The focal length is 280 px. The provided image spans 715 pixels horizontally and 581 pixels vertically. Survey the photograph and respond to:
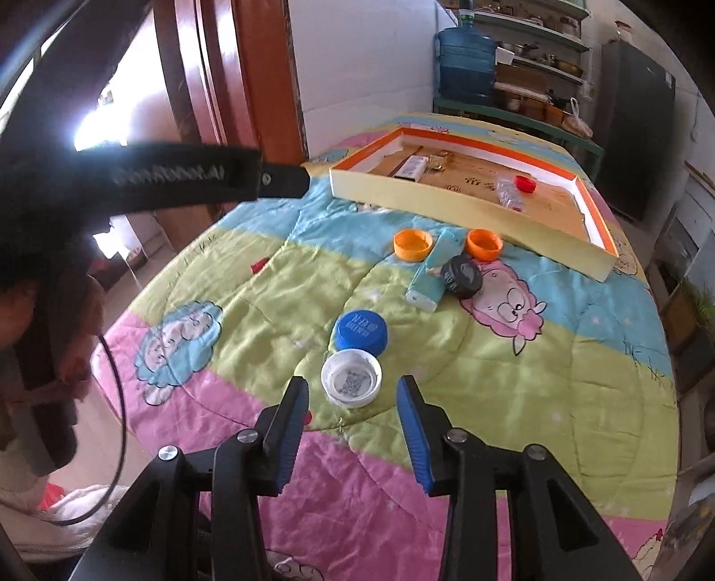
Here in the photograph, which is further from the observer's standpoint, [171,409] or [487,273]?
[487,273]

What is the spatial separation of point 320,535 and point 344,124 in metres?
0.563

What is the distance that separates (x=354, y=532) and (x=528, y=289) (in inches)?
7.77

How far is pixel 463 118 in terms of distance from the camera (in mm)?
610

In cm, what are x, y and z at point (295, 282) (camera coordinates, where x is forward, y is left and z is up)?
(19.8, 4.3, 2.2)

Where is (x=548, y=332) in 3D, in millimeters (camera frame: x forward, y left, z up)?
(155, -134, -14)

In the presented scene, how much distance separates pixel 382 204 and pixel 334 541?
0.270 m

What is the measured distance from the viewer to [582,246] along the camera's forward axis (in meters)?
0.173

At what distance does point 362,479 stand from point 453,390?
0.067 m

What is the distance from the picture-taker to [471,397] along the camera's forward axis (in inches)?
5.30

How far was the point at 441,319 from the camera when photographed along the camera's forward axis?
6.63 inches

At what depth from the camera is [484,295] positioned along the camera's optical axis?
0.179m

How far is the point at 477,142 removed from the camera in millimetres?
332

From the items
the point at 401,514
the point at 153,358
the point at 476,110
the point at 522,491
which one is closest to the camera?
the point at 522,491

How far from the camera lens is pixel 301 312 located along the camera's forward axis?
18.0 centimetres

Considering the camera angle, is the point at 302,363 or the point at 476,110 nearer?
the point at 302,363

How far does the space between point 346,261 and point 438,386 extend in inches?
4.59

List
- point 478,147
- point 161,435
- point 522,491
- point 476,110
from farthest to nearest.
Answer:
point 476,110
point 478,147
point 161,435
point 522,491

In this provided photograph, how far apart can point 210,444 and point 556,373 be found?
210 millimetres

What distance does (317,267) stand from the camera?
0.207 metres

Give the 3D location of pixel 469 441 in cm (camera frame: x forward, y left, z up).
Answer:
(7.2, -3.5, -3.9)

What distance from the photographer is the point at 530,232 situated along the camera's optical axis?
197mm

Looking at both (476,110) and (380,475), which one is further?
(476,110)
